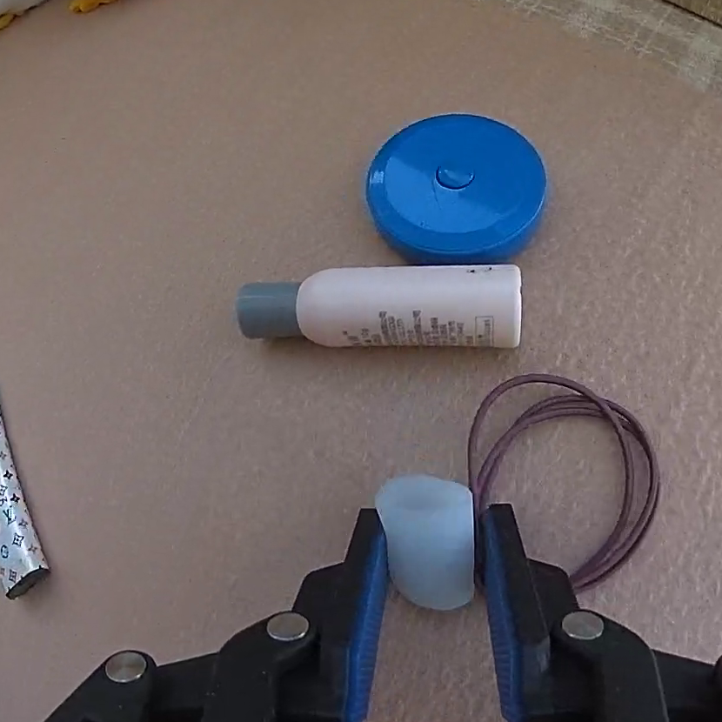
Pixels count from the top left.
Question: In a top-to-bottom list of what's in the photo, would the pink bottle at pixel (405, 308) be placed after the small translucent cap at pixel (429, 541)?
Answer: No.

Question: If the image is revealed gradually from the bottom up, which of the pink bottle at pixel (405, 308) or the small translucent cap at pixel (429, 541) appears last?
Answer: The pink bottle.

